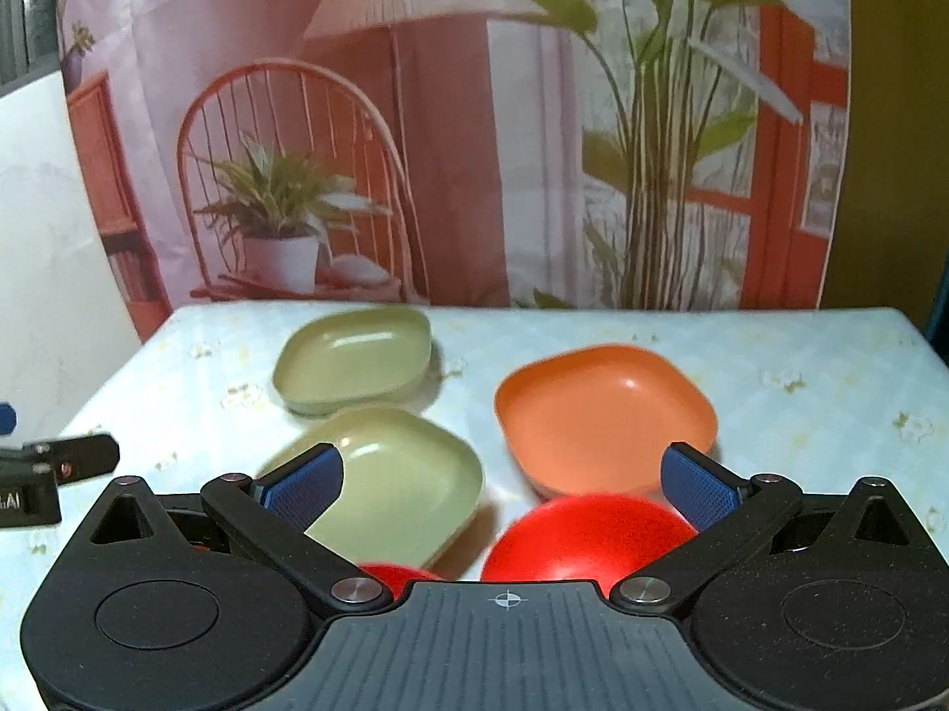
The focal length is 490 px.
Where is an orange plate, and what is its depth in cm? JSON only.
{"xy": [592, 418], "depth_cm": 36.5}
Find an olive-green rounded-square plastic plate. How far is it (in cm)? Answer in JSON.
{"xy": [369, 353], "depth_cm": 46.3}
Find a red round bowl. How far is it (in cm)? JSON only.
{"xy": [585, 537], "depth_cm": 24.9}
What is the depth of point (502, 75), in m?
0.465
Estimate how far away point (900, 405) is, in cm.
32.7
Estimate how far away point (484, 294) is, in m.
0.625
